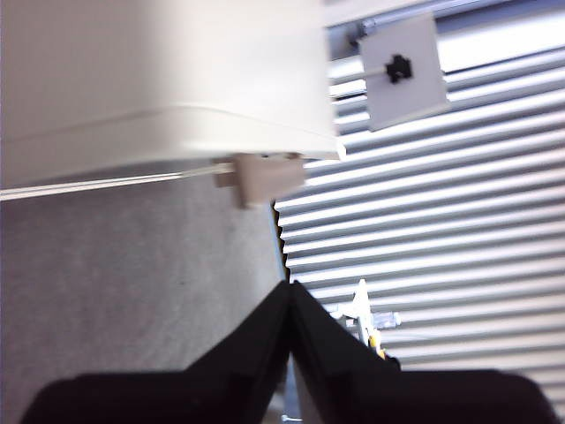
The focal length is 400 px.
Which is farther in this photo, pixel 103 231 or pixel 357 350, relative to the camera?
pixel 103 231

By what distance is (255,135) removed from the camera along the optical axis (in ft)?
0.559

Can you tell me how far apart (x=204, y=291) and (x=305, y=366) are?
0.458m

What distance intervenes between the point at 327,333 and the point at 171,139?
0.068 m

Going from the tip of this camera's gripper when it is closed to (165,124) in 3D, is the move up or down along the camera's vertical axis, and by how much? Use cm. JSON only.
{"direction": "up", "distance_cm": 5.5}

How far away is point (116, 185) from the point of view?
38.9cm

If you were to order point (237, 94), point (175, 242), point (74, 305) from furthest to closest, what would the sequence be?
point (175, 242)
point (74, 305)
point (237, 94)

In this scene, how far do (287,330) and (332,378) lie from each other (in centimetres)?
4.3

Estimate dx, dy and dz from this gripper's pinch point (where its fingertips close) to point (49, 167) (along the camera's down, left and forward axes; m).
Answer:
(-0.044, 0.076, 0.003)

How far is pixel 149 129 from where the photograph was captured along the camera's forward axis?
11.4cm

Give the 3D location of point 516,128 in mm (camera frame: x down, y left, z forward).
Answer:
(-487, -1310, 2327)

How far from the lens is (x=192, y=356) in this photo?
19.04 inches

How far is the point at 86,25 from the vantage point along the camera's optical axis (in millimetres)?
109

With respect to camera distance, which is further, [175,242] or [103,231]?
[175,242]

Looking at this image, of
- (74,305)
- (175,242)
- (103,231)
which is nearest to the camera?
(74,305)

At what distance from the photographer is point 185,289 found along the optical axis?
48.9 cm

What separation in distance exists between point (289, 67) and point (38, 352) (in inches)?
10.30

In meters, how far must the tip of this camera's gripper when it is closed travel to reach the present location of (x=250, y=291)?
0.585

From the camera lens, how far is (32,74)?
11.6cm

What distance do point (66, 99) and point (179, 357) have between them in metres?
0.400

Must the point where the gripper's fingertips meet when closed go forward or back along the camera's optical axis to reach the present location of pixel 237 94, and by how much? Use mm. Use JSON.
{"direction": "forward", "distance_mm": 31}

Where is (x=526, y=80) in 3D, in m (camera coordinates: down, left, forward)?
(-0.718, -1.291, 2.189)

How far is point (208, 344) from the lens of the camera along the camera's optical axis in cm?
52.7

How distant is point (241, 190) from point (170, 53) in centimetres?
8.8

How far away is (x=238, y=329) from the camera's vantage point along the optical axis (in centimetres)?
9.7

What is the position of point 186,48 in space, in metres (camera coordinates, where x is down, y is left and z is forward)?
(-0.049, 0.030, 0.119)

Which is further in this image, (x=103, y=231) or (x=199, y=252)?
(x=199, y=252)
